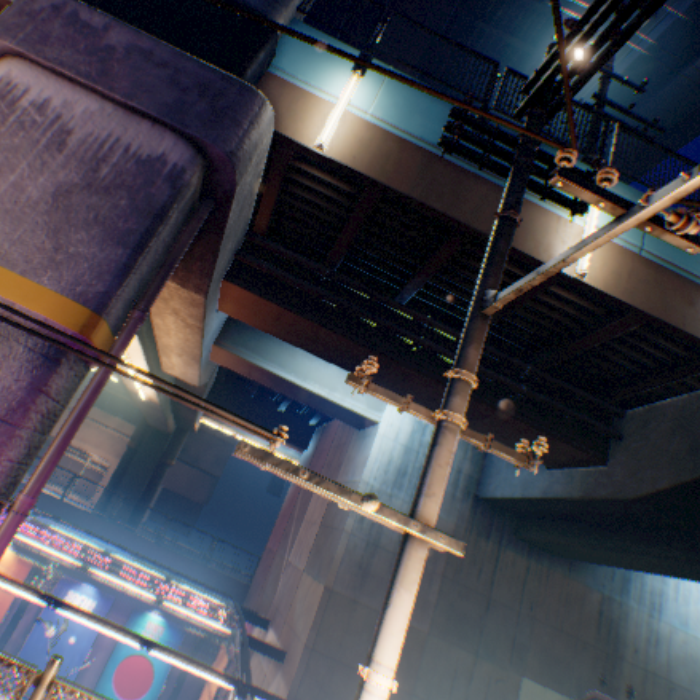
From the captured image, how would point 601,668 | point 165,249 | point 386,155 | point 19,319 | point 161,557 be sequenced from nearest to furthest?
point 19,319 → point 165,249 → point 386,155 → point 601,668 → point 161,557

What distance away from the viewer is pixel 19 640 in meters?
22.4

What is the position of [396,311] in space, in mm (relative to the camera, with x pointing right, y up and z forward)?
(1026, 953, 11887)

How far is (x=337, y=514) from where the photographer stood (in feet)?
55.7

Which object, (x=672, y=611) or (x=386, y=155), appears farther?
(x=672, y=611)

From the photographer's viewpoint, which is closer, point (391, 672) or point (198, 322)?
point (391, 672)

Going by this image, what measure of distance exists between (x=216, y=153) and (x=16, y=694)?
20.3 feet

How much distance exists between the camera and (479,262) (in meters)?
10.2

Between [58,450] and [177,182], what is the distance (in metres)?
3.83

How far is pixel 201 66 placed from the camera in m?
7.14

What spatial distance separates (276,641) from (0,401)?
14.6 metres

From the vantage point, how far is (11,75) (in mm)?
6350

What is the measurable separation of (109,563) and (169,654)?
14085mm

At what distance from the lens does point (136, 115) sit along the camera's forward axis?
6.73 metres

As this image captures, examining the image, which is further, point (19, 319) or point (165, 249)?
point (165, 249)

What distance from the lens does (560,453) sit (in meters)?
13.1

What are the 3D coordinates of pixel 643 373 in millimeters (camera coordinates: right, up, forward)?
(6162, -405, 11538)

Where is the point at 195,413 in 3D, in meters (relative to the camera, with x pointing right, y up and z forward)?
(-7.75, -3.03, 25.32)

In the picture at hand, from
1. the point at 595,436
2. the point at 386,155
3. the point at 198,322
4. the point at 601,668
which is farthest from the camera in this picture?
the point at 601,668

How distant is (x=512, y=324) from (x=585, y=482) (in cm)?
416

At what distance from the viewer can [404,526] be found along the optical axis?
399cm

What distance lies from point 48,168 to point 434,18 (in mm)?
19929

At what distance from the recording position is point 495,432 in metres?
13.5
